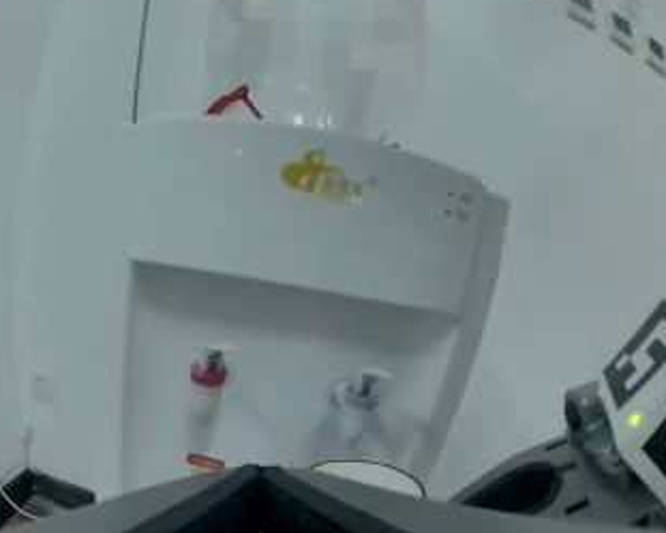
[request] Estimate the real-world distance between the spot at pixel (x=198, y=153) and the red tap seen at (x=204, y=379). Reply in plain English.
[reply] About 14.9 centimetres, straight-line.
[request] I'd like the distance from the camera to the spot at pixel (x=135, y=249). Reply in plain English.
[reply] Somewhere near 18.9 centimetres.
[request] From the camera's viewpoint, is the spot at pixel (x=465, y=86) closer in than the red tap seen at (x=204, y=379)? Write 1 for yes and 0 for no.
[reply] 0
[request] Work out how much farther the spot at pixel (x=337, y=356) lies from the camera than the spot at pixel (x=106, y=234) does. Reply in plain English.
[reply] That's about 6.8 centimetres.
[request] Depth estimate for the spot at pixel (x=198, y=153), please. Reply in plain English.
[reply] The depth is 19.4 centimetres.
